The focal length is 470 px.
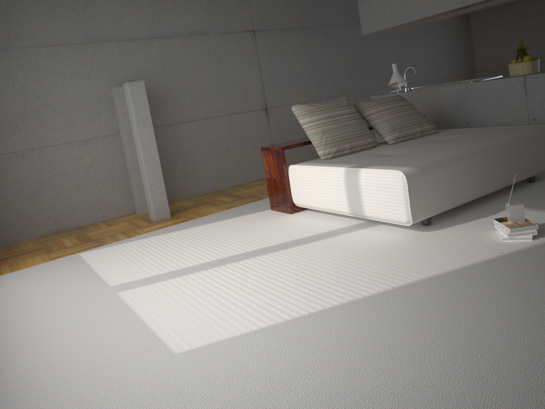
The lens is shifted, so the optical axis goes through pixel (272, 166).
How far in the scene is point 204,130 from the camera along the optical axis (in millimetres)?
6978

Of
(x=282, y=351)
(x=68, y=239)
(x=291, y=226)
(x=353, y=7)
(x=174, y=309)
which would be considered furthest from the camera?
(x=353, y=7)

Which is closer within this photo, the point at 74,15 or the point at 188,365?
the point at 188,365

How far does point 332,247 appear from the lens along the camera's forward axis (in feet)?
12.0

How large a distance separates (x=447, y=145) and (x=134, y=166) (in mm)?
3822

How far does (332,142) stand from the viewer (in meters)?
4.81

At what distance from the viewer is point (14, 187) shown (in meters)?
5.69

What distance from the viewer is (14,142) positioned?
567 cm

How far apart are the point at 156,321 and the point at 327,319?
1.06 meters

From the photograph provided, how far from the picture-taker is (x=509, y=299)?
2431mm

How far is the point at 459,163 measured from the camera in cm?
388

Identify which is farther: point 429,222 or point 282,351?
point 429,222

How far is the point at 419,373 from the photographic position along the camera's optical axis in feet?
6.38

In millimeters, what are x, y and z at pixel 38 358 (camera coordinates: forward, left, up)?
(2634, 1312, -1070)

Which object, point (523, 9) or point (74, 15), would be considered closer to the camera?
point (74, 15)

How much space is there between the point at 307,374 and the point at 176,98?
5259 mm

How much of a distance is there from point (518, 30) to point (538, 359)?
29.9ft

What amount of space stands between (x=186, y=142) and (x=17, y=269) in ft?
9.57

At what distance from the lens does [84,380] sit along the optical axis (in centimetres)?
232

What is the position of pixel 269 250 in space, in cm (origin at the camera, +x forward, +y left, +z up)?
(388, 2, -68)

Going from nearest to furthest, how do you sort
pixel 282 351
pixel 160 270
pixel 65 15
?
pixel 282 351
pixel 160 270
pixel 65 15

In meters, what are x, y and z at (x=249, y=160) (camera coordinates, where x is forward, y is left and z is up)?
(7.40, 0.36, 0.10)

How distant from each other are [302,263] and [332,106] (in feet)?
7.11
